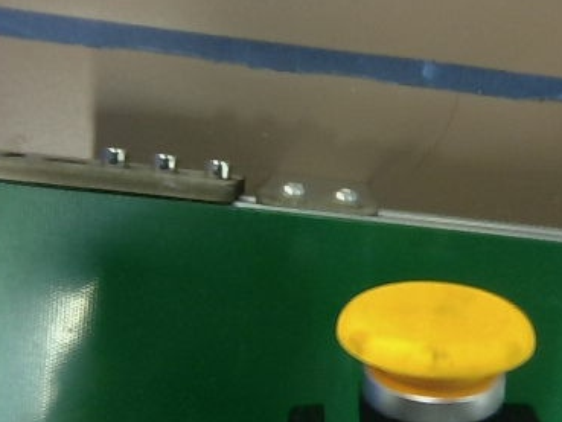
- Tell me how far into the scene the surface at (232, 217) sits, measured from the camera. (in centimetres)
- roughly 19.3 centimetres
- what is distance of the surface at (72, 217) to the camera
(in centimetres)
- roughly 19.5 centimetres
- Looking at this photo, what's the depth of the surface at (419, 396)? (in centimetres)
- roughly 13.3 centimetres
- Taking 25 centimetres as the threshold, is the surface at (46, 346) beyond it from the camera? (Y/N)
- N
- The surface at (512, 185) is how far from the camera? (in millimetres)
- roughly 253 millimetres
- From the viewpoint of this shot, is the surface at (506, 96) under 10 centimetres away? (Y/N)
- N
